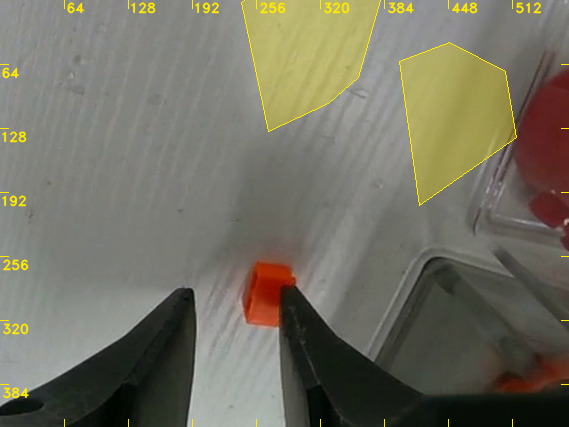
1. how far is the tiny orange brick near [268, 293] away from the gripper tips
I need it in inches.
0.4
